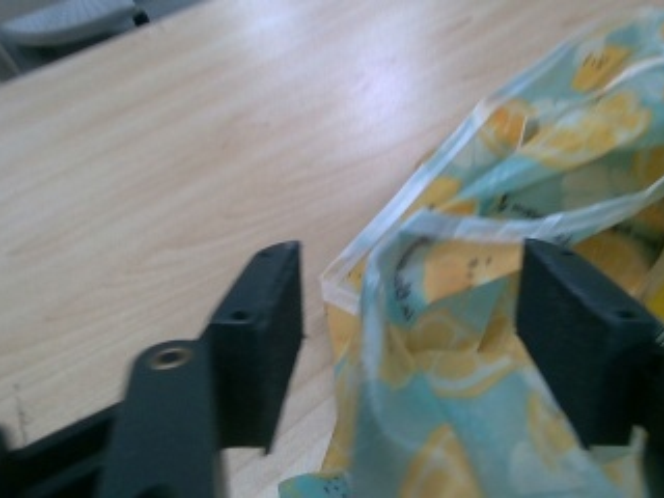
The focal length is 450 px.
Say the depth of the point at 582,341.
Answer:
Maybe 2.9 inches.
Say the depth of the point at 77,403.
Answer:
Maybe 7.5 inches.
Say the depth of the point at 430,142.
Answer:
Maybe 9.8 inches.
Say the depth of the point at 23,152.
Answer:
Maybe 11.9 inches.
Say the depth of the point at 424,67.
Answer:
Maybe 11.5 inches.
